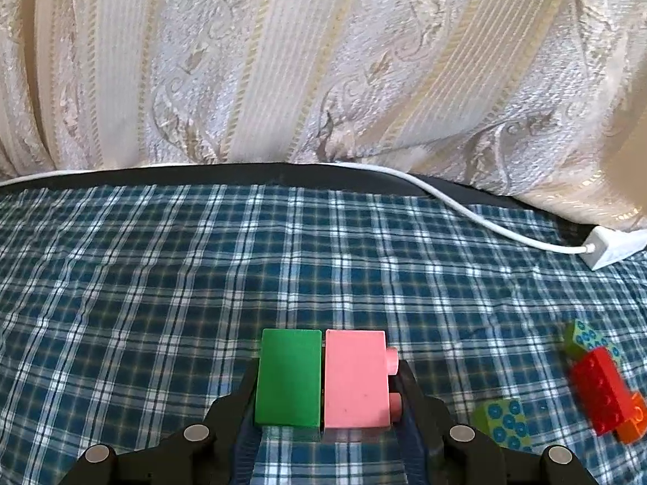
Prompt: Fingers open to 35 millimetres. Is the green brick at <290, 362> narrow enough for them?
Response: Yes.

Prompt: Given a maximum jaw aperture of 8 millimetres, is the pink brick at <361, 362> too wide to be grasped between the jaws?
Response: Yes.

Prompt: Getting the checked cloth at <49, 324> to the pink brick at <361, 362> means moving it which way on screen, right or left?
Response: Right.

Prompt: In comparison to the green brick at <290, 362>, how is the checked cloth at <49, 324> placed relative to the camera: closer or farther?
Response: Farther.

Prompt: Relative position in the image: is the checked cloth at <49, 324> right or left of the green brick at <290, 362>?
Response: Left.

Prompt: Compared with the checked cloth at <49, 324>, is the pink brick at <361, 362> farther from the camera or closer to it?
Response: Closer.

